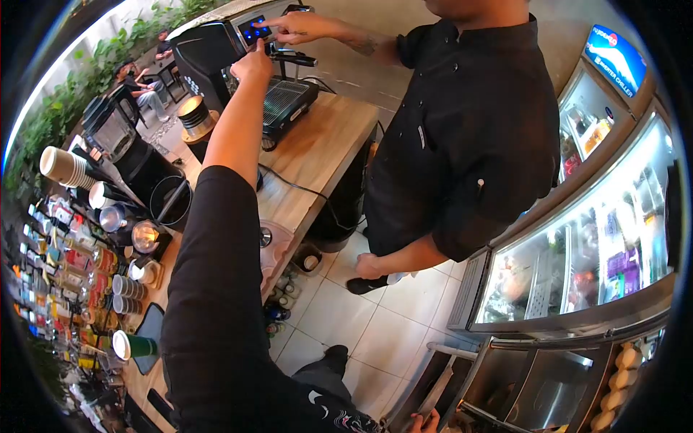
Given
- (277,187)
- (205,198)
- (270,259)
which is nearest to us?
(205,198)

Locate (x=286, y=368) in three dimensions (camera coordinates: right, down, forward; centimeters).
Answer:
(-34.5, 95.4, 112.1)

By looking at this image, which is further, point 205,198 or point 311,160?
point 311,160

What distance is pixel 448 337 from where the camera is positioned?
48.91 inches

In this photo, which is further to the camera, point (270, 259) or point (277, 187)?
point (277, 187)

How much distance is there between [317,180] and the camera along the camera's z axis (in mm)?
700

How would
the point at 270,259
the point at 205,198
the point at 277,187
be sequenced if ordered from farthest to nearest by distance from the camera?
the point at 277,187 > the point at 270,259 > the point at 205,198

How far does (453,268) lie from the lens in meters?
1.474

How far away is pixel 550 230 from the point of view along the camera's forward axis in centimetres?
70.1

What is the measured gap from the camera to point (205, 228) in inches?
7.41

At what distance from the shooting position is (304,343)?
1233 mm

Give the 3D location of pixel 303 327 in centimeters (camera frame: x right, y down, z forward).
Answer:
(-24.8, 71.6, 128.4)

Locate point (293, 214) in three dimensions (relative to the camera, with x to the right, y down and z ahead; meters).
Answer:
(-0.141, -0.003, 0.647)

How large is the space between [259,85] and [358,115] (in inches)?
23.25

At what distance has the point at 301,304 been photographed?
4.385 feet

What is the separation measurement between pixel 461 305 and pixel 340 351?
0.844 meters

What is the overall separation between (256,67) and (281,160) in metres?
0.426

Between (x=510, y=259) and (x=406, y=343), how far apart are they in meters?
0.845

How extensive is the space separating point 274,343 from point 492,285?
1.394 m

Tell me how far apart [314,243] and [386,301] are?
2.009 ft

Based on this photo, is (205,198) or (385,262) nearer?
(205,198)

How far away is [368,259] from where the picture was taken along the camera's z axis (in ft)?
2.197

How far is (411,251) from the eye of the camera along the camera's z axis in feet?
1.676
